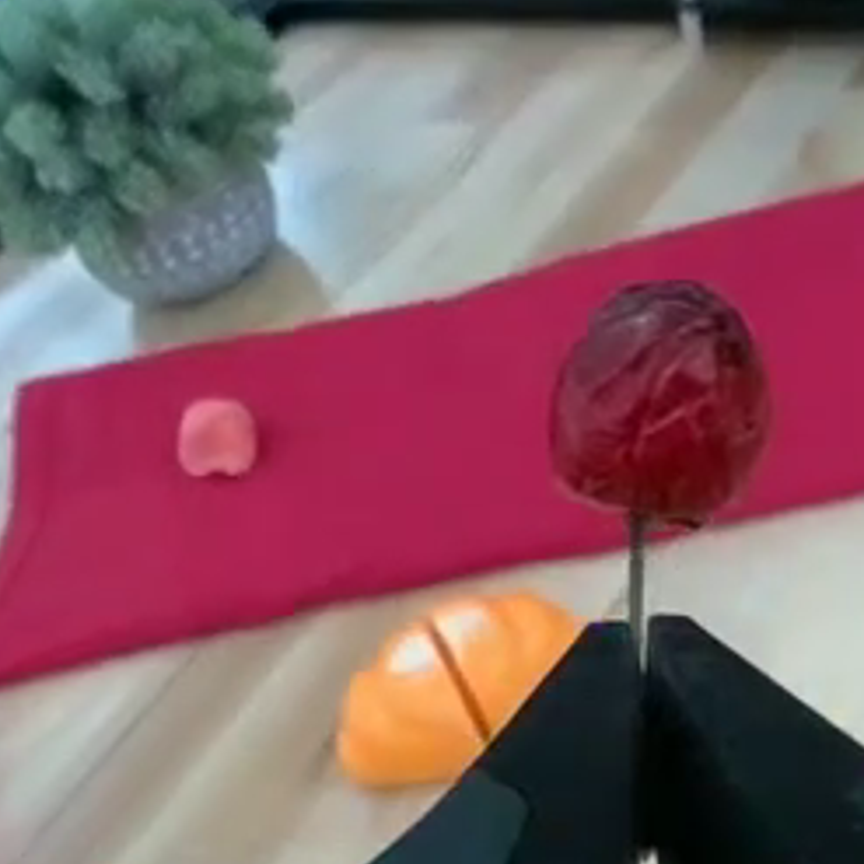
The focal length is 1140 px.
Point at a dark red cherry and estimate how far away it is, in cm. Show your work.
Location: (659, 400)
Edge pixels: (550, 415), (724, 506)
Apparent size = √((724 − 550)² + (506 − 415)²) = 196 px
Real size ≈ 1.9 cm
Distance from the camera = focal length × real size / apparent size = 1140 × 1.9 / 196 = 11.1 cm
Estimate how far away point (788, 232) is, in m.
0.432
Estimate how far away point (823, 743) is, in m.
0.077
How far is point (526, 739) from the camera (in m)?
0.078
